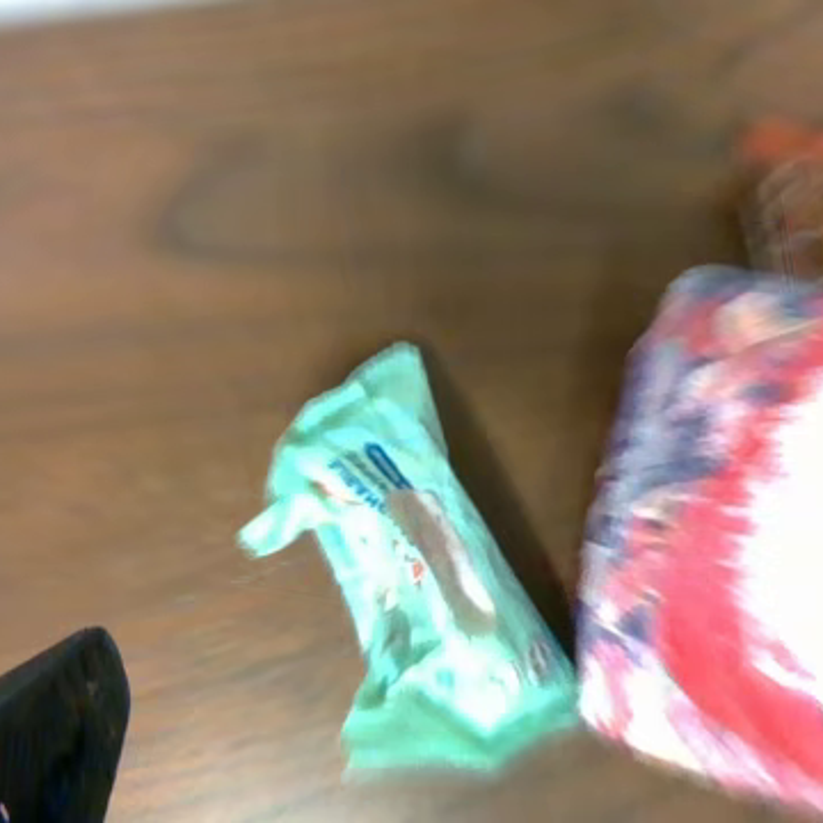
Question: sideways offset the green packet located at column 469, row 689 vs gripper
(in cm)
Answer: left by 0.3 cm

Question: How far does the TCP still need to travel forward to reach the level of the green packet? (in cm)
Answer: roughly 7.6 cm

Question: Relative to the claw's center line in the wrist camera, how far up or down is the green packet? (in cm)
Answer: down by 7.8 cm

